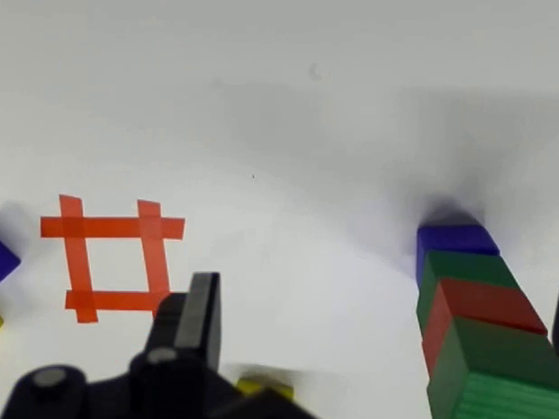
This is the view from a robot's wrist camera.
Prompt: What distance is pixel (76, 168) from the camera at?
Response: 47.3 centimeters

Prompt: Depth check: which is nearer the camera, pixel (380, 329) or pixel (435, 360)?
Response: pixel (435, 360)

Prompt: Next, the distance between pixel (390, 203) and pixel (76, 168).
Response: 24.1 centimeters

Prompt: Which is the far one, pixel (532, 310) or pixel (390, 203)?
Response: pixel (390, 203)

